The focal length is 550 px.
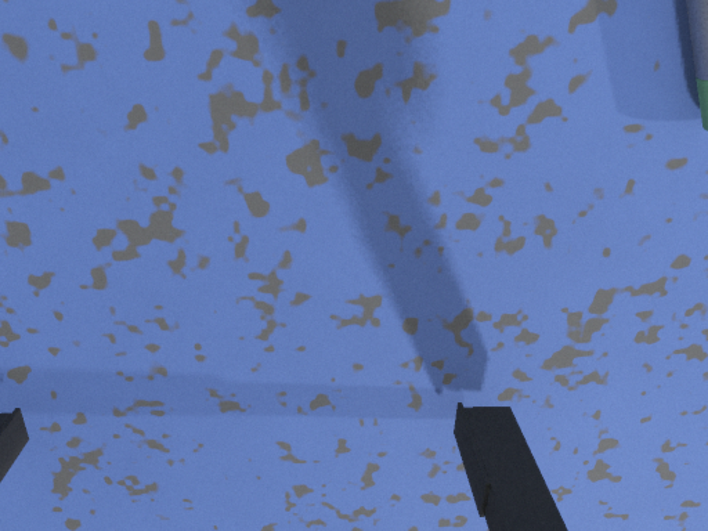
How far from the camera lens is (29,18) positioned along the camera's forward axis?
9.6cm

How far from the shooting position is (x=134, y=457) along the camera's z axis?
14.2 centimetres

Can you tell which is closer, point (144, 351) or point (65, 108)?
point (65, 108)

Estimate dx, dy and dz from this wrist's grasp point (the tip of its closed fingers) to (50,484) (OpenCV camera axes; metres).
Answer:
(-0.055, 0.021, 0.015)

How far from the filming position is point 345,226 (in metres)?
0.115

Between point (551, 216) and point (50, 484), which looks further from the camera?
point (50, 484)

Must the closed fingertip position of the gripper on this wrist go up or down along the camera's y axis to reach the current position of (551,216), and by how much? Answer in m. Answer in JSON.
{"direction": "up", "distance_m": 0.047}

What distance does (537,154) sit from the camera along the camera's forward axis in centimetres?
11.0

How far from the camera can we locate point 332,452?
0.473 feet

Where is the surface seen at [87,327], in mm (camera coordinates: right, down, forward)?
(-60, 14, 124)

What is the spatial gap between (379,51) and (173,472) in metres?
0.116

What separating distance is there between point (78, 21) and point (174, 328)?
0.211 feet

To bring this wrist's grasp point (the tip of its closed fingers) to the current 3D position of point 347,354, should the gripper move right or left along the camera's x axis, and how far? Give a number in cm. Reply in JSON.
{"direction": "right", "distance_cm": 2.4}

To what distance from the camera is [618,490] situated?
0.506 feet

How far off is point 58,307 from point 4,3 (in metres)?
0.061

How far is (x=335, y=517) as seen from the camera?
0.155 metres

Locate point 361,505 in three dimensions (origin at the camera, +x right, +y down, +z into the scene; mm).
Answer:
(2, 67, 154)

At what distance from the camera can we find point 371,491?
0.151 meters

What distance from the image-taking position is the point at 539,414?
0.141 metres

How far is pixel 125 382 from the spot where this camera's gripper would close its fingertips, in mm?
30

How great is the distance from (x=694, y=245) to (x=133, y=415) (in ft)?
0.448

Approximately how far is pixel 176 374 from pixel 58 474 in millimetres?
48

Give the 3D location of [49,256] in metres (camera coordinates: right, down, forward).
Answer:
(-0.064, -0.002, 0.116)

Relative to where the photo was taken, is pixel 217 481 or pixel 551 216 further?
pixel 217 481

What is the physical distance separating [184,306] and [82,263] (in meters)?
0.023
